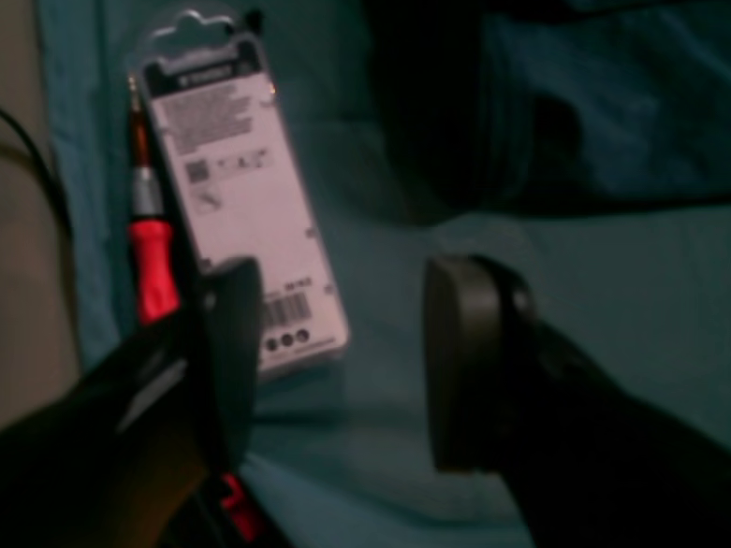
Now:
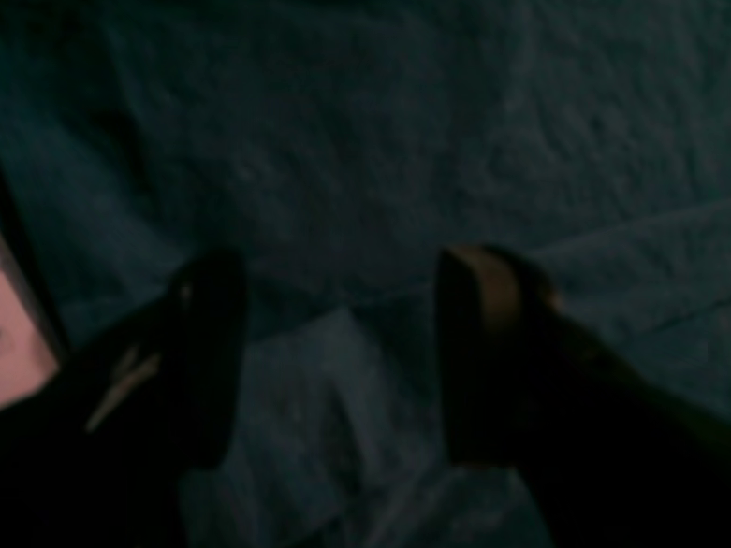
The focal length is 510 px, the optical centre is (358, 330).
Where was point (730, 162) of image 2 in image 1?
out of view
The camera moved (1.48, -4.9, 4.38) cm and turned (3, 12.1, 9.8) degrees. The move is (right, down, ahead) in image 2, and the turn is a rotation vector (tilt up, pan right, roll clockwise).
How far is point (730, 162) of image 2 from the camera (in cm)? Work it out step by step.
Match in image 1: out of view, so can't triangulate
Depth ≈ 25.2 cm
